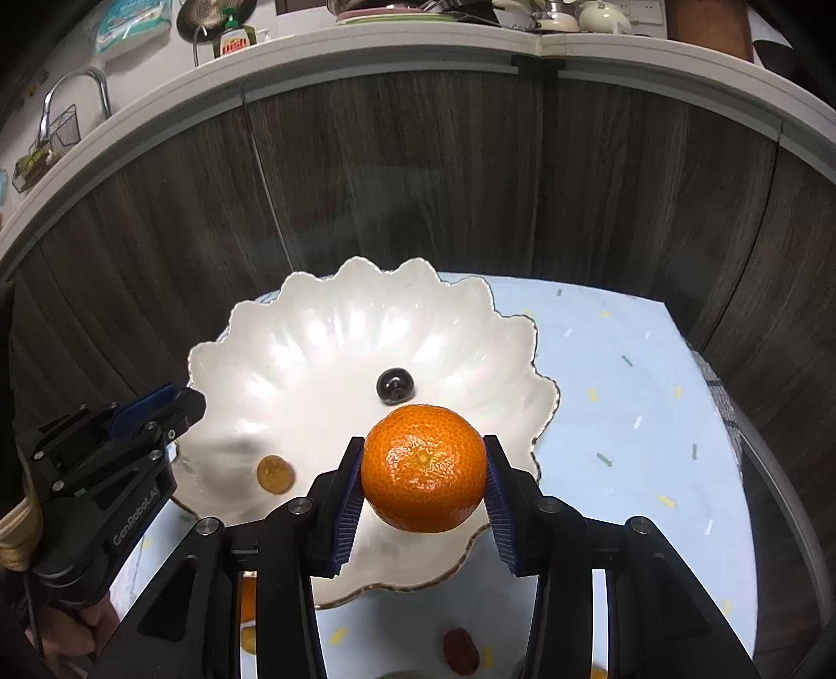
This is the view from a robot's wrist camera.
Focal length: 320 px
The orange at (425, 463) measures 39 mm across.
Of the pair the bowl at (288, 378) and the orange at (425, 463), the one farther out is the bowl.
